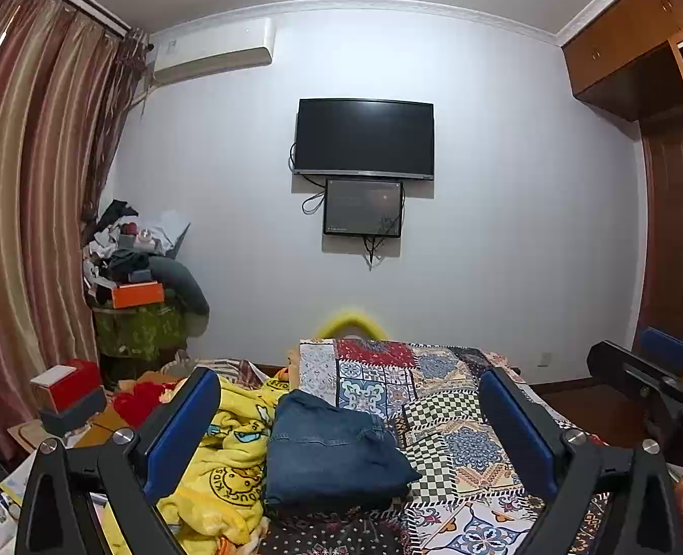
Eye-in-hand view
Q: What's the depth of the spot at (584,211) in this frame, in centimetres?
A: 150.9 centimetres
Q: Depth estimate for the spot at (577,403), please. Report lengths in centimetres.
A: 148.2 centimetres
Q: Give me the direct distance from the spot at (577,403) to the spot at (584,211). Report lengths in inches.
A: 49.0 inches
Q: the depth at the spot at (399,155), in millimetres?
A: 1491 millimetres
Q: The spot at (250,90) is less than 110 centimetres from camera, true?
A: No
